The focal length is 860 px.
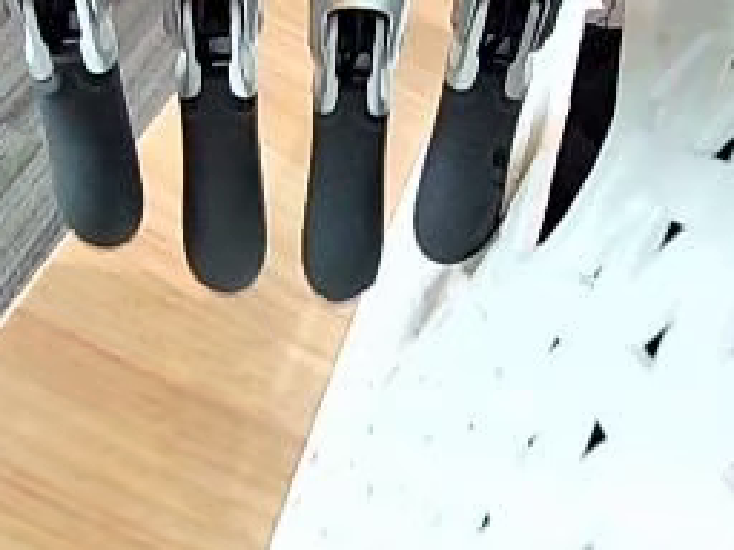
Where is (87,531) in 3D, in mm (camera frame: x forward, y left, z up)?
(235, 72, -65)

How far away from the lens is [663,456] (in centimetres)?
7.4

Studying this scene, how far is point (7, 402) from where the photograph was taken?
243mm

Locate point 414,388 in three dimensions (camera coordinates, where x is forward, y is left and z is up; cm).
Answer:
(17.1, -0.9, -2.1)

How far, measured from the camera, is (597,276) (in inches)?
3.86

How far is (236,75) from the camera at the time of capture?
0.474ft

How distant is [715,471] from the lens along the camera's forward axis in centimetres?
6.6

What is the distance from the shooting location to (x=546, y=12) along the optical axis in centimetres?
12.2

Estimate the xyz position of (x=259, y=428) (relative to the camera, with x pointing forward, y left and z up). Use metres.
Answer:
(0.264, 0.032, -0.044)

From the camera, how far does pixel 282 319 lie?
0.29 m

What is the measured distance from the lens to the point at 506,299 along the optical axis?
13.7 cm

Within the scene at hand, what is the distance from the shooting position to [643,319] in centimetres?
8.4
